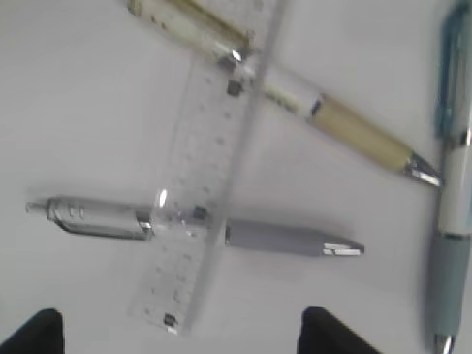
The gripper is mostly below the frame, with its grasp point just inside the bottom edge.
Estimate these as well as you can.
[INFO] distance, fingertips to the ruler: 102 mm
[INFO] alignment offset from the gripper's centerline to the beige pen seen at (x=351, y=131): 66 mm to the right; 38 mm up
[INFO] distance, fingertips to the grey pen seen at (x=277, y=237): 90 mm
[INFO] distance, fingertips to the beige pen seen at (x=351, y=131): 111 mm
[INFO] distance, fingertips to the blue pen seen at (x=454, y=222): 121 mm
